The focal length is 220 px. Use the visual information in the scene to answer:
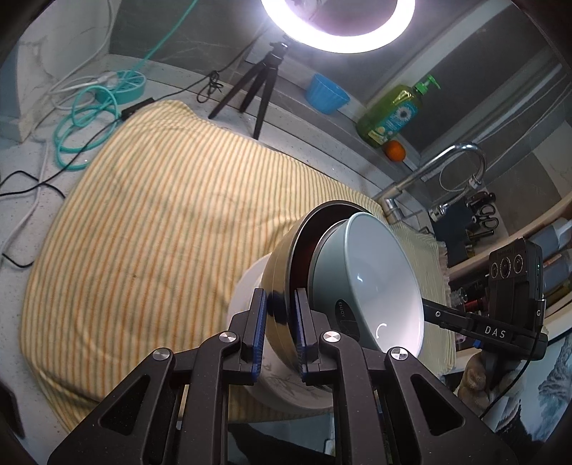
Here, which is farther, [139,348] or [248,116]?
[248,116]

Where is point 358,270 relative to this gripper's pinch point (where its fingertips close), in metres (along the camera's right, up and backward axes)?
(0.055, 0.011, -0.021)

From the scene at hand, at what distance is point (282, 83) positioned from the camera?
455 millimetres

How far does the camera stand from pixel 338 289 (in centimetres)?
10.3

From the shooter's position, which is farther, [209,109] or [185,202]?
[209,109]

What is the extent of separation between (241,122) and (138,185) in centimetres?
29.7

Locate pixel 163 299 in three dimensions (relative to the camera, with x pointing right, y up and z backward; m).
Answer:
(-0.120, -0.062, -0.193)

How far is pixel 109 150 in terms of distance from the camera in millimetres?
210

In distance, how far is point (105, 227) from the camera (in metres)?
0.184

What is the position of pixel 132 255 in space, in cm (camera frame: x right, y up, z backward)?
(-15.7, -1.8, -19.3)

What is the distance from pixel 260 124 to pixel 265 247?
27.0 centimetres

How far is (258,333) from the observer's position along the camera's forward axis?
0.083 m

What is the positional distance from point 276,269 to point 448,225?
0.808 meters

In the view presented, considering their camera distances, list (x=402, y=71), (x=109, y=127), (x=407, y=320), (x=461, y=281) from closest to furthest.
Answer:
(x=407, y=320)
(x=109, y=127)
(x=402, y=71)
(x=461, y=281)

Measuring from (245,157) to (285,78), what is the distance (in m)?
0.336

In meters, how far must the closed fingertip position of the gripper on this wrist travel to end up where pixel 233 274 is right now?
0.127

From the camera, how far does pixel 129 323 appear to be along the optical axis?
16.4 cm

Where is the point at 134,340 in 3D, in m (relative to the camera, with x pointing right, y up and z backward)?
(-0.142, -0.099, -0.160)

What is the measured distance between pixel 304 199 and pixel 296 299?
0.278 metres

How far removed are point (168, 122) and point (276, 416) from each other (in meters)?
0.438

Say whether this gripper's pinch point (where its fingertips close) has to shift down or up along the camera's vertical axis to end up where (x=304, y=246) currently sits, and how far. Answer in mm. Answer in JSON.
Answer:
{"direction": "up", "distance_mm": 30}

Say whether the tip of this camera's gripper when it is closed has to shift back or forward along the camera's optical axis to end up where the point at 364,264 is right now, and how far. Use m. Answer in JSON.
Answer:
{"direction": "forward", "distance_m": 0.023}

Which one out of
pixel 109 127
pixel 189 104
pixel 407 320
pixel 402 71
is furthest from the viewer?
pixel 402 71

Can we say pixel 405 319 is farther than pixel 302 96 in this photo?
No

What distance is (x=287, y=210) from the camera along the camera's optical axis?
1.089ft

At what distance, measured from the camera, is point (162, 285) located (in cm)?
19.9

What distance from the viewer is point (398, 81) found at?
1.454ft
